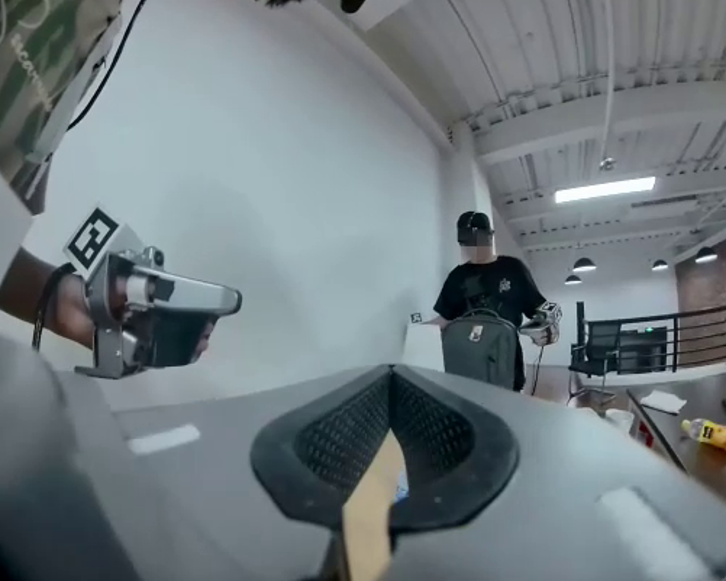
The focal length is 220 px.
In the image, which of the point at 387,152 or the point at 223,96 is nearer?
the point at 223,96

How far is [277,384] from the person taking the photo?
70.0 cm

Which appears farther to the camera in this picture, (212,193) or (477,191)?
(477,191)

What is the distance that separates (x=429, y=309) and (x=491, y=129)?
189.6 centimetres

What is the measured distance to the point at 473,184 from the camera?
4.994 feet

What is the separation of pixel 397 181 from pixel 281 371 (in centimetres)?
112.6

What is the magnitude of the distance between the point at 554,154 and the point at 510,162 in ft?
1.831

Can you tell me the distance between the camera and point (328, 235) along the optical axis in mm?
849

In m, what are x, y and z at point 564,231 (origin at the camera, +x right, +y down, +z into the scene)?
(4.144, -1.128, 3.309)

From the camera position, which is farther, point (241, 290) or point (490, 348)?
point (490, 348)

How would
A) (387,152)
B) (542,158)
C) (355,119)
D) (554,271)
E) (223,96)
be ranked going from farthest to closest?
(554,271), (542,158), (387,152), (355,119), (223,96)

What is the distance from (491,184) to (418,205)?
2.217m

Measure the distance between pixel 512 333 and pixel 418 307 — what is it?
1.951 ft

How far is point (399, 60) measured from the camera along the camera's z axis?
1105mm

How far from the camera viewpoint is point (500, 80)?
3.547ft

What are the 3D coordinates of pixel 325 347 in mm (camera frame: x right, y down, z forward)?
(-144, 215, 834)

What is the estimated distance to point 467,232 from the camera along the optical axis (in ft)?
3.035

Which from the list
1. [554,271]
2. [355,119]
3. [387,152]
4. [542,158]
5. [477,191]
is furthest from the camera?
[554,271]

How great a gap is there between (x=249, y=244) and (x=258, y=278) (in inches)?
4.37

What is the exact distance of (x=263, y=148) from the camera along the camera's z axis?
0.643m

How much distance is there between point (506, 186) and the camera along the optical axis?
2576mm

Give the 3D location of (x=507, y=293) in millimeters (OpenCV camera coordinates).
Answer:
(673, 28, 896)

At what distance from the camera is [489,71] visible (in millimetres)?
1038
